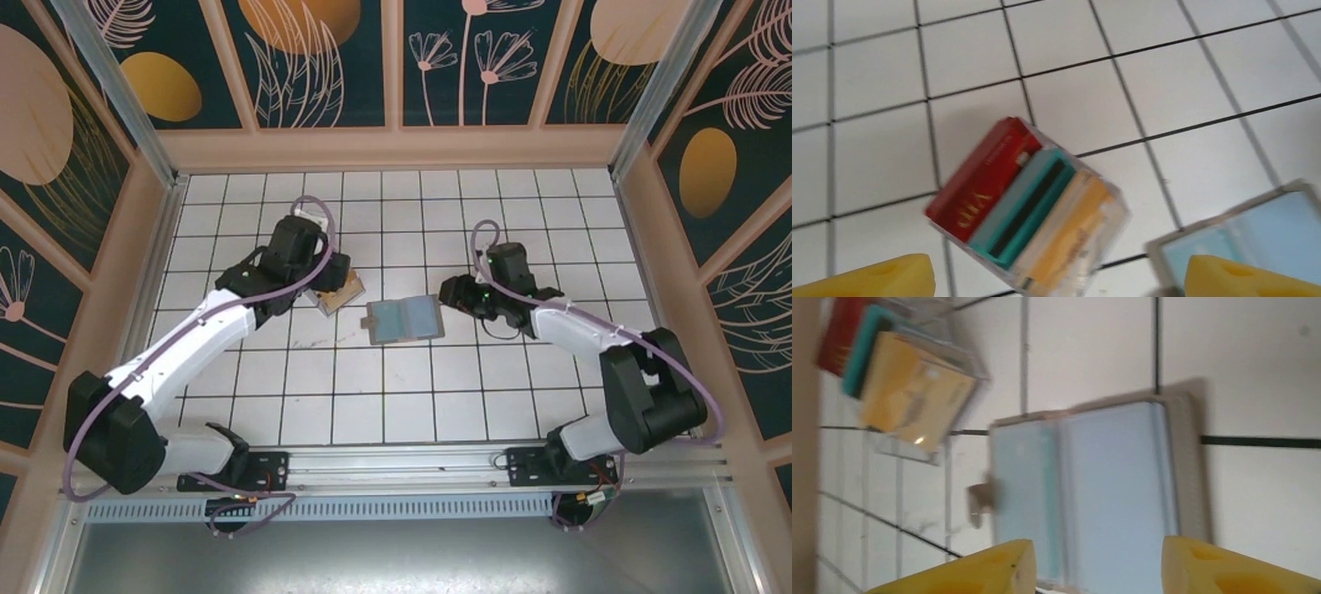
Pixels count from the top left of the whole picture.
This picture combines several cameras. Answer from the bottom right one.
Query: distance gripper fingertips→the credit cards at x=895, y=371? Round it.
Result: 22 centimetres
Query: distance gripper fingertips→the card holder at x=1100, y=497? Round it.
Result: 9 centimetres
